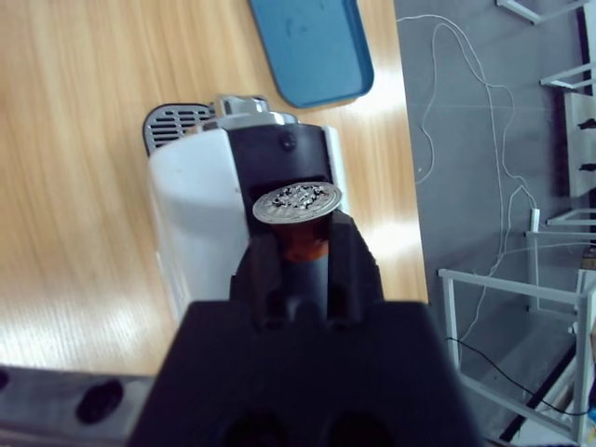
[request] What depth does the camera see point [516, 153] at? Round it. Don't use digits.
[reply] Two hundred twenty-six centimetres.
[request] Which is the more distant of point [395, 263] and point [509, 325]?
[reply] Point [509, 325].
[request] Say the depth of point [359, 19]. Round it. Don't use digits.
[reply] Forty centimetres.
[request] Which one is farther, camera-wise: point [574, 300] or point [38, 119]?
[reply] Point [574, 300].
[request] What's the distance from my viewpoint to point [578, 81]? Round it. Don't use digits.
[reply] Two hundred seventy-three centimetres.
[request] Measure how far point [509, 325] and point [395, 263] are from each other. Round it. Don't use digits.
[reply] Two hundred fifty-seven centimetres.
